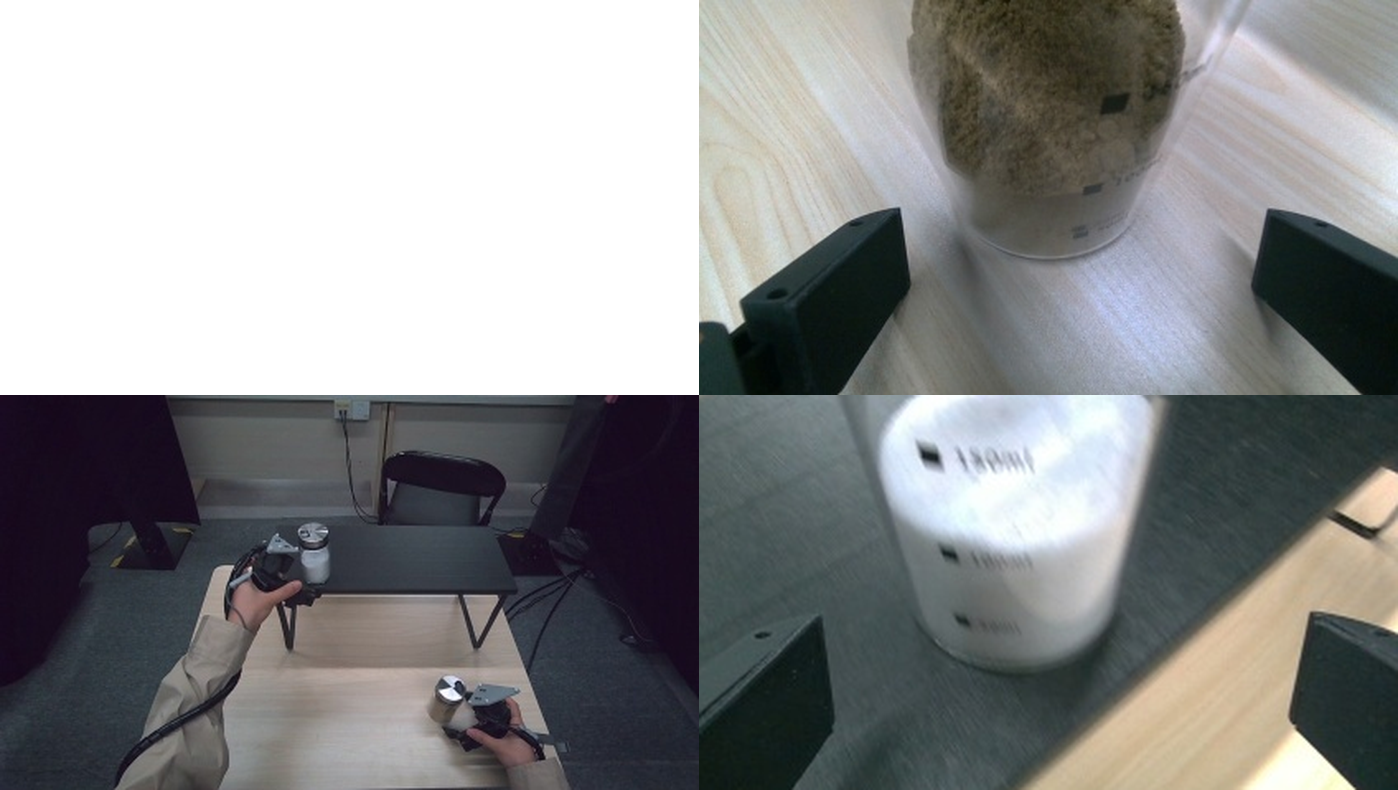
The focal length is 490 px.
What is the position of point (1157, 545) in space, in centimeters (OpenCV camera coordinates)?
(3.5, -1.5, 16.2)

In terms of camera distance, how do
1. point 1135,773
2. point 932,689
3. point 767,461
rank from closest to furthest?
point 932,689 → point 767,461 → point 1135,773

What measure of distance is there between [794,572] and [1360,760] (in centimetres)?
15.7

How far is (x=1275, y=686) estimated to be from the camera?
0.357m

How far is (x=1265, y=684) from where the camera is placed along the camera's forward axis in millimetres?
358

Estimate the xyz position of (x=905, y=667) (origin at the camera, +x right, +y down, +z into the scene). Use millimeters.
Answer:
(-40, 21, 134)

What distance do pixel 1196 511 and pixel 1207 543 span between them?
0.050ft

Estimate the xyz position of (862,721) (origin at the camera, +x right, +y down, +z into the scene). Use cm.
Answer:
(-4.9, 3.4, 12.4)

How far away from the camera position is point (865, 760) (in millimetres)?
118

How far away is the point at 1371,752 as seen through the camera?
79 mm

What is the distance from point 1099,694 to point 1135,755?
215 millimetres

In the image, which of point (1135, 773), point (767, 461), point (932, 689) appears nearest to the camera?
point (932, 689)

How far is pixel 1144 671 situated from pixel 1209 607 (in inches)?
1.17

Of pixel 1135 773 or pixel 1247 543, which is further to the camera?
pixel 1135 773

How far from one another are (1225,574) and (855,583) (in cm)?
11.6

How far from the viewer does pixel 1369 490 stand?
48.8 centimetres

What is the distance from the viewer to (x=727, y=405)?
21.9 cm

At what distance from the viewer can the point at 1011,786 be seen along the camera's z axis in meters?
0.114

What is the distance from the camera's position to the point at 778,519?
171mm

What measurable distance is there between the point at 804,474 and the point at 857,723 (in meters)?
0.113

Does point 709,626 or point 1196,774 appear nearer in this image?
point 709,626

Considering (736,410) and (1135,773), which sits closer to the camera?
(736,410)

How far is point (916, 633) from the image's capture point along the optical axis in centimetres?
14.1
